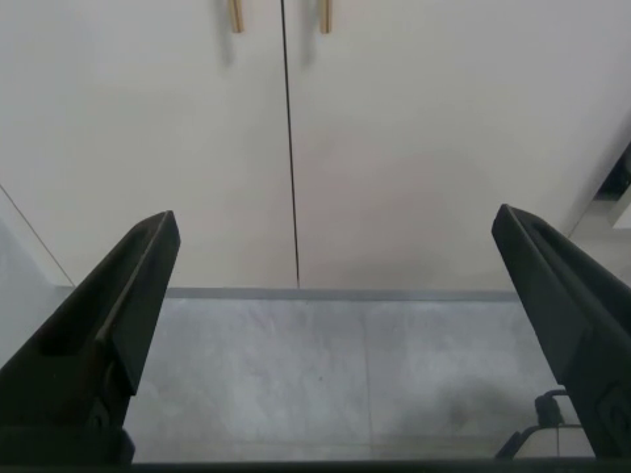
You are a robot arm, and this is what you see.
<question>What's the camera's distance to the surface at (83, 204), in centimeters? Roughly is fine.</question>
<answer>55</answer>
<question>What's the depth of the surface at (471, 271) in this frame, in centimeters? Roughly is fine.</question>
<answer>65</answer>
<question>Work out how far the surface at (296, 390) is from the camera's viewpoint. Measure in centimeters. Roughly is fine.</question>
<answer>69</answer>
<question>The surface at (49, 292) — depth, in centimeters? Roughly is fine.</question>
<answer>68</answer>
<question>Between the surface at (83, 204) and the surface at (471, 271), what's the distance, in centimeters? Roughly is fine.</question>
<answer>56</answer>
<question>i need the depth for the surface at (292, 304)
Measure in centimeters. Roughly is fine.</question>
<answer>79</answer>
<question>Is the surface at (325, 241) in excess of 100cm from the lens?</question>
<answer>no</answer>
